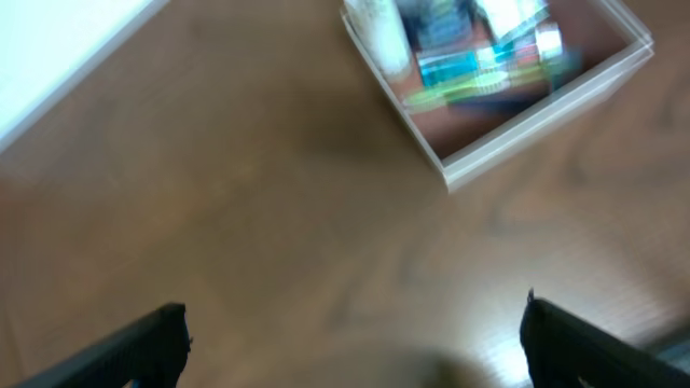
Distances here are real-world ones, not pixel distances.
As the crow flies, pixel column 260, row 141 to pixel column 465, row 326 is 33.9 centimetres.
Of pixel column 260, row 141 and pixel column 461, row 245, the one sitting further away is pixel column 260, row 141.
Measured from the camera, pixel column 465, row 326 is 37.4 centimetres away.
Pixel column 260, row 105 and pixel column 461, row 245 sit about 31.9 centimetres from each other.
